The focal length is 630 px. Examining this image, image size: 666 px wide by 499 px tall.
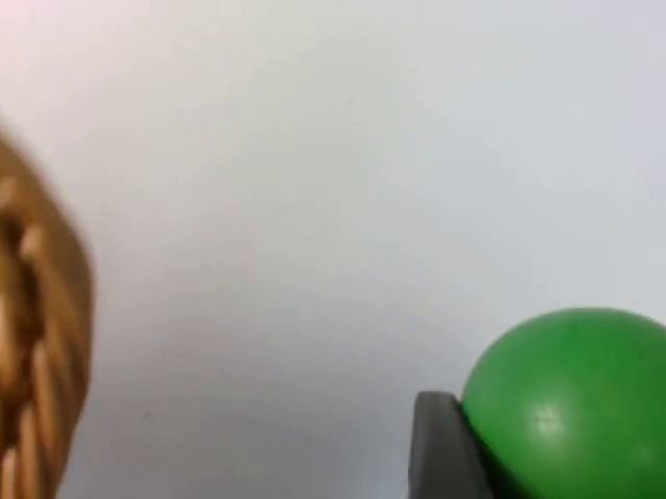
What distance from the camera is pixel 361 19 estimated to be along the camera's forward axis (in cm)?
22.3

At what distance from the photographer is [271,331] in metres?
0.207

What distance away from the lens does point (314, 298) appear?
8.27 inches

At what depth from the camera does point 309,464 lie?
203 millimetres

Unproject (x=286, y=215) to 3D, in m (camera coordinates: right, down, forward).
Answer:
(-0.015, -0.017, 0.212)

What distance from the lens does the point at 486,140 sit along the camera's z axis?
0.732 feet

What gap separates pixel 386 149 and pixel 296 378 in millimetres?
84

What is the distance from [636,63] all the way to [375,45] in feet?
0.315

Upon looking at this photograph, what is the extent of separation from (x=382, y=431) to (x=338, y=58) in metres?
0.128

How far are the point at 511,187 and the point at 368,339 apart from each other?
73 millimetres

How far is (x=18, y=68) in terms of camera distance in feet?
0.684

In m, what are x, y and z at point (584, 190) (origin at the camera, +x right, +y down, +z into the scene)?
(0.089, -0.027, 0.225)

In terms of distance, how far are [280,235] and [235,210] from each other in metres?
0.017

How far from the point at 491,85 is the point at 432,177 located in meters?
0.040

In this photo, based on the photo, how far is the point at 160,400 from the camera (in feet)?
0.657

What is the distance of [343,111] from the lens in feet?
0.717

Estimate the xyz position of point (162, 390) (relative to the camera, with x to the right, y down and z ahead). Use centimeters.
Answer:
(-5.3, 3.9, 20.1)

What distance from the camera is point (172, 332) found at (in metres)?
0.203
